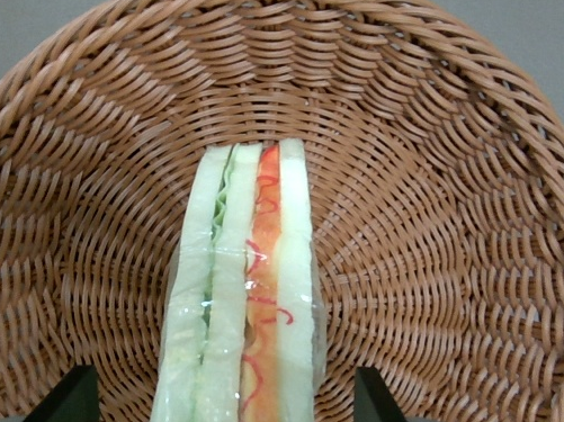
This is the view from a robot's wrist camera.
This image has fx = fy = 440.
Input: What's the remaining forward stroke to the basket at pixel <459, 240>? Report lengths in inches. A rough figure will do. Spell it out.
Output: three inches
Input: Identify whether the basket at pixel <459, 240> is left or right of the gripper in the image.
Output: right
